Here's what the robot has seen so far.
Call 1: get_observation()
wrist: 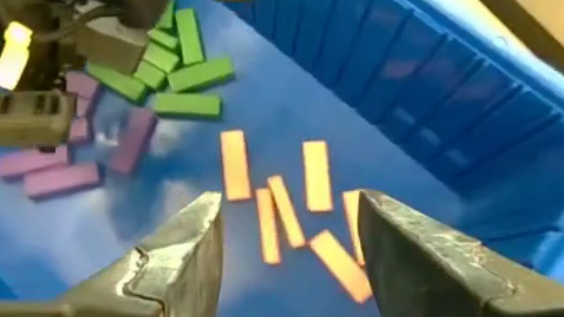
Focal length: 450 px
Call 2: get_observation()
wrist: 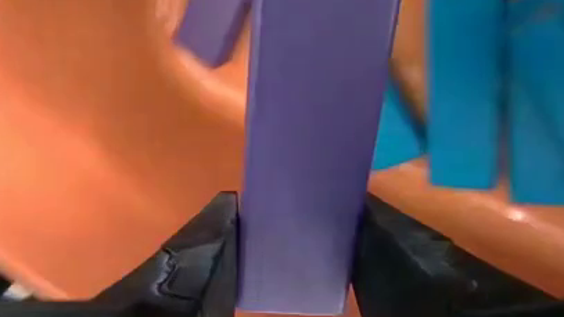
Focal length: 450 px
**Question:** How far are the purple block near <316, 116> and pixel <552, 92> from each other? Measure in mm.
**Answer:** 108mm

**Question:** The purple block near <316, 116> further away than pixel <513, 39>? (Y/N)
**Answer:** N

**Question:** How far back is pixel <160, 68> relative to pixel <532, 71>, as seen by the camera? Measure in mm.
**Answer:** 54mm

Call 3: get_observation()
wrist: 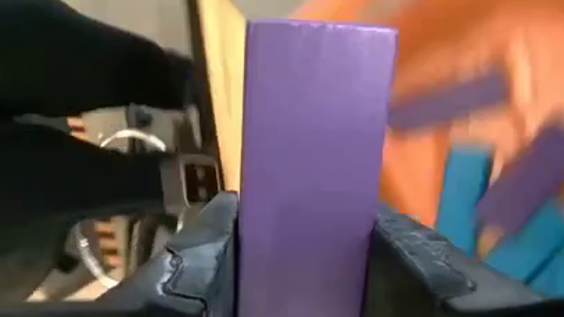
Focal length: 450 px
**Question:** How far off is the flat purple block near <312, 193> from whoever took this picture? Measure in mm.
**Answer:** 85mm

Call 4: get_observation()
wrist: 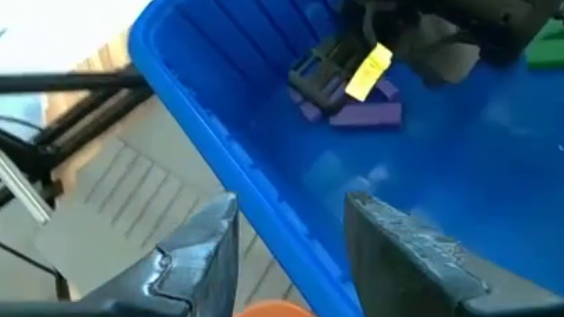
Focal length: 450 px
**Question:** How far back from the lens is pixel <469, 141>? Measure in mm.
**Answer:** 448mm

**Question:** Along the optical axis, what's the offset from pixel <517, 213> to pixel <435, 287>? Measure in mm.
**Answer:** -341mm

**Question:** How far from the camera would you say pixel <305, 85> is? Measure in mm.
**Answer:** 357mm

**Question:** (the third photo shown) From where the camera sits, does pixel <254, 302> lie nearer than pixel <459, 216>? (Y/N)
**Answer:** Y

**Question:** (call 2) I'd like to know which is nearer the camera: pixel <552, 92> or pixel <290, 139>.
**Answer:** pixel <290, 139>

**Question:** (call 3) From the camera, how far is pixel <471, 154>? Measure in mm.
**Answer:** 305mm

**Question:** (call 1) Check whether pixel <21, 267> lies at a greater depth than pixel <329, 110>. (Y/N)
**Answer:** N

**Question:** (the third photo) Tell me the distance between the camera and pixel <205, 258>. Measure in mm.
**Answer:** 70mm

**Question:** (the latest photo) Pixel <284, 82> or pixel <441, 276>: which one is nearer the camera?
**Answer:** pixel <441, 276>

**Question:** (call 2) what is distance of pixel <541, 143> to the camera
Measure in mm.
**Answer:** 162mm

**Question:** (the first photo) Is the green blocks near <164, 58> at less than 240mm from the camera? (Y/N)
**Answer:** N

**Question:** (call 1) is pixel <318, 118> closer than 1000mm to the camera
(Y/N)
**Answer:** Y

